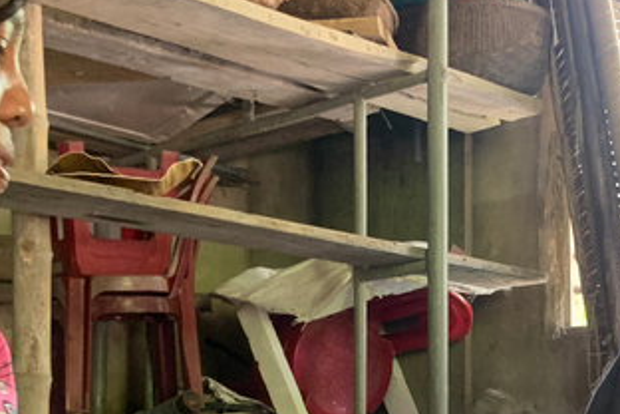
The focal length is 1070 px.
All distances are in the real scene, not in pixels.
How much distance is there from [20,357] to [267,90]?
1771 millimetres

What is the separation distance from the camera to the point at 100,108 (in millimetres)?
4314

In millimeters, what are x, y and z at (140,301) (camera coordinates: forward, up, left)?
(4056, -352, 615)

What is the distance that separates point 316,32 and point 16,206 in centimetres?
113

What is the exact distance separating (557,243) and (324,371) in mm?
1092

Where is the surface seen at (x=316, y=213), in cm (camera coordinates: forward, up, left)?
(534, -4, -4)

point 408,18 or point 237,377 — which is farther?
point 237,377

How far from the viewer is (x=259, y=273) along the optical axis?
4429mm

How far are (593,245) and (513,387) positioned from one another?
764 mm

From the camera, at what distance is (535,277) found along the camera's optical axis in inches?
161

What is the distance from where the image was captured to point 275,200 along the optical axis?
534 centimetres

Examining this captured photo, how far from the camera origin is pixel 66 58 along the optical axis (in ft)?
12.4

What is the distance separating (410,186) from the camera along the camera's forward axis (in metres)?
4.95

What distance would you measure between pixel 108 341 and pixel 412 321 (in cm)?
127

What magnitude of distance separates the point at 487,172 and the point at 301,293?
104cm

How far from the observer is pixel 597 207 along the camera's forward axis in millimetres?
4030

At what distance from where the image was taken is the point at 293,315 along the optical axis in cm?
432

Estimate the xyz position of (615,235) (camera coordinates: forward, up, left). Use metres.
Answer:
(3.89, -0.10, -1.13)

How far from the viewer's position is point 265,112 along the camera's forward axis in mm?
4274
